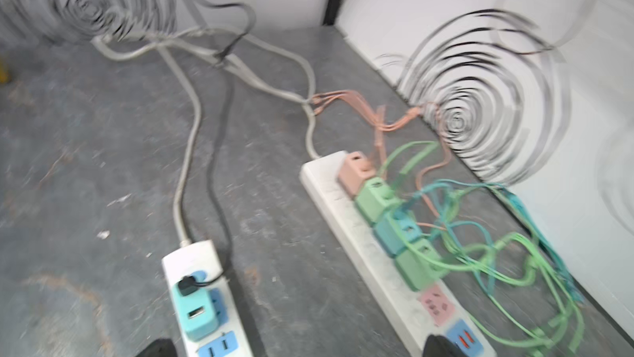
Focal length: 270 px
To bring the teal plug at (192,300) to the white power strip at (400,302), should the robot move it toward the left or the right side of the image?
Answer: right
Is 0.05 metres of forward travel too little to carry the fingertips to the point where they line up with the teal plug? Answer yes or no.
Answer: yes
